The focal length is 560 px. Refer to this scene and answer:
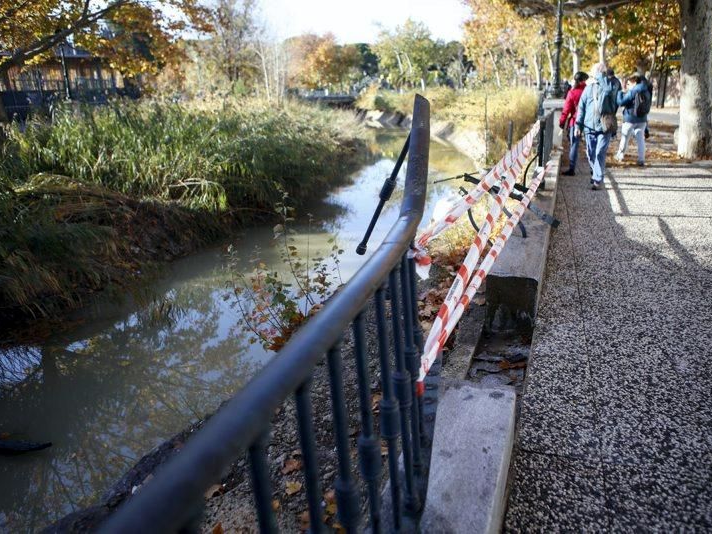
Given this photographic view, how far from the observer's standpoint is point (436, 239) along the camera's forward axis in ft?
25.4

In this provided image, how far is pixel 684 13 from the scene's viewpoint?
37.2 ft

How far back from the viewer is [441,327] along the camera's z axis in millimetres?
2352

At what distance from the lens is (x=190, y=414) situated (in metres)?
5.34

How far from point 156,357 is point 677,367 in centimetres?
548

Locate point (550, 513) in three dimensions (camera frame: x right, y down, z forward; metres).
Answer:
(0.80, 1.01, 2.27)

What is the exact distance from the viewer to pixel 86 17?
13.8 m

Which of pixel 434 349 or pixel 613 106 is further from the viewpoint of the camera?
pixel 613 106

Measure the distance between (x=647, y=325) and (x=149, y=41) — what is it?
55.2ft

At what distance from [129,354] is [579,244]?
536cm

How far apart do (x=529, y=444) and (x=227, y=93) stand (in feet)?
58.1

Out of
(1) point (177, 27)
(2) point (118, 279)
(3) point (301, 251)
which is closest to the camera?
(2) point (118, 279)

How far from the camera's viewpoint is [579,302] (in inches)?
174

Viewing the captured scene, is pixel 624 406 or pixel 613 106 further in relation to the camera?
pixel 613 106

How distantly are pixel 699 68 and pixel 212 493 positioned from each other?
1246 centimetres

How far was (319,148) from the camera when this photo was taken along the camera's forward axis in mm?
16129

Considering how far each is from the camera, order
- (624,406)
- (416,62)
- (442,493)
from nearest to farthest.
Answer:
(442,493)
(624,406)
(416,62)

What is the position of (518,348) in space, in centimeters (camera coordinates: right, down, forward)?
(116, 58, 395)

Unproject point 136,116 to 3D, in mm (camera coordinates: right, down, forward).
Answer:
(-4910, -3369, 12519)

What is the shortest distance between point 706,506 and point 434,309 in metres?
3.06

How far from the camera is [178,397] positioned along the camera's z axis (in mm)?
5698

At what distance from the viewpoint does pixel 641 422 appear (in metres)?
2.82

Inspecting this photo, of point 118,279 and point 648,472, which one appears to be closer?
point 648,472
